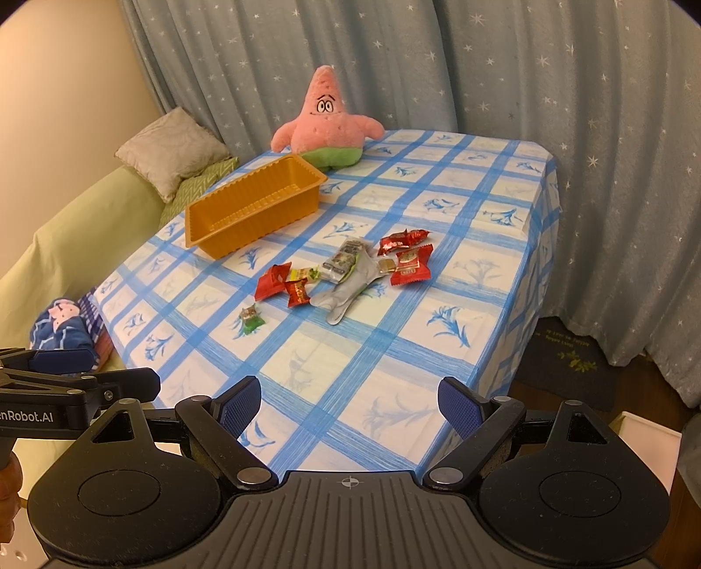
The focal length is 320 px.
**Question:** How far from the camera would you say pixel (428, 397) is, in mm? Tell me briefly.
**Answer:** From the lens, pixel (428, 397) is about 297 millimeters away.

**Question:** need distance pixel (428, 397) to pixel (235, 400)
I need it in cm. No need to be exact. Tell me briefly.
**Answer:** distance from pixel (428, 397) to pixel (235, 400) is roughly 23 centimeters

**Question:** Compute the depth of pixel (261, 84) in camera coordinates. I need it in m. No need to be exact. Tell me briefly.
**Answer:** Pixel (261, 84) appears at a camera distance of 1.03 meters.

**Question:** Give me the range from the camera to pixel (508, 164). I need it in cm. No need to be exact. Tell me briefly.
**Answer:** Pixel (508, 164) appears at a camera distance of 59 centimeters.

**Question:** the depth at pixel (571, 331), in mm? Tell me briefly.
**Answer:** Along the camera's viewing axis, pixel (571, 331) is 1077 millimeters out.

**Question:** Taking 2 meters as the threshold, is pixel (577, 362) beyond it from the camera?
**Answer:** no

